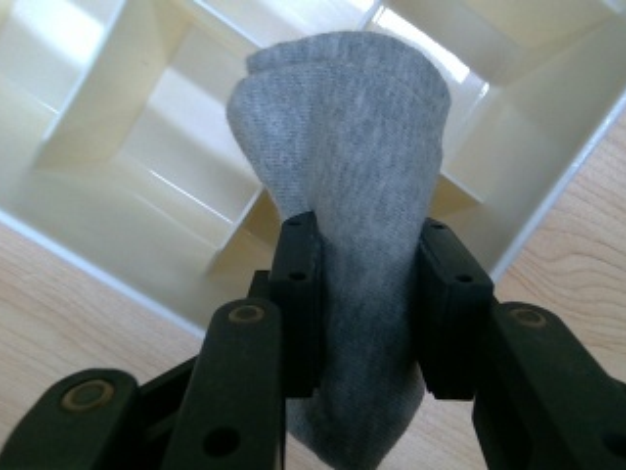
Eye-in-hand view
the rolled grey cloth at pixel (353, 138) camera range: 9 cm
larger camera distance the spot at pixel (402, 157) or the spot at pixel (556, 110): the spot at pixel (556, 110)
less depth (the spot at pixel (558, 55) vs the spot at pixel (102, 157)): the spot at pixel (558, 55)
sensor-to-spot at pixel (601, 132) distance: 9 cm
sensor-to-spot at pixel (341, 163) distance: 9 cm
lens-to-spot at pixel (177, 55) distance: 16 cm
